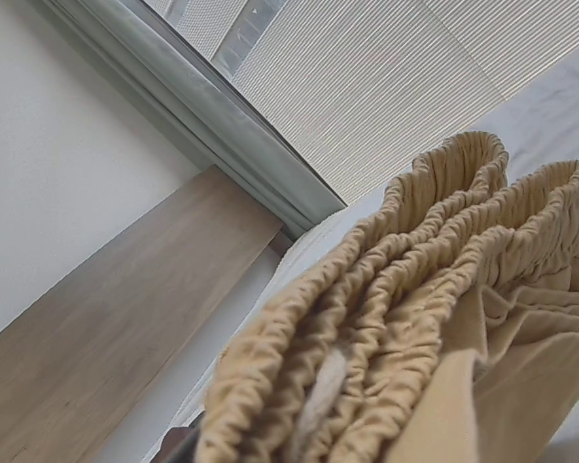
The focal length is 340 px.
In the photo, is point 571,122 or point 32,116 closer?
point 571,122

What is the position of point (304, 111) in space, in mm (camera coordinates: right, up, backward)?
(56, 439, -1202)

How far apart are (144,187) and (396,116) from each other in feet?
3.05

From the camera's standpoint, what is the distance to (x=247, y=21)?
3.627 feet

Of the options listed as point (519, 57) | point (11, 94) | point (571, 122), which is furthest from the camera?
point (11, 94)

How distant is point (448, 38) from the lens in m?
0.84

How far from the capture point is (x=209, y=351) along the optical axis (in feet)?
3.32

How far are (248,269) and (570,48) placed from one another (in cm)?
124.6

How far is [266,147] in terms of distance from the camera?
1.23 m

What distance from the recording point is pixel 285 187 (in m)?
1.28

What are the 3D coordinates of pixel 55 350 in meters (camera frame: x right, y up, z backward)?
(-0.615, -0.314, -0.753)

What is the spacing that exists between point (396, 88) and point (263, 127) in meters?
0.52

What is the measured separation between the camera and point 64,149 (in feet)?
3.50

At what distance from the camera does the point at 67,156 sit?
41.91 inches

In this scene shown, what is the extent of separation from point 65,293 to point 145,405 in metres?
0.39

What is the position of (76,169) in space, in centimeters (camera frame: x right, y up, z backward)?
(-75.4, 22.2, -106.8)

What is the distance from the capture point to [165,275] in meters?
1.03

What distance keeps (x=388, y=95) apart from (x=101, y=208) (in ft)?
3.37

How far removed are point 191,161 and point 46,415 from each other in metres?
1.06

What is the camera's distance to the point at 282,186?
1.28 m

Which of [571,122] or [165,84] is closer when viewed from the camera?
[571,122]

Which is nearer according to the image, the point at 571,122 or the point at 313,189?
the point at 571,122

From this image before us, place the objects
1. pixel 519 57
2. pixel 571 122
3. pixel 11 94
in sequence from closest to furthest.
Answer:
pixel 571 122, pixel 519 57, pixel 11 94
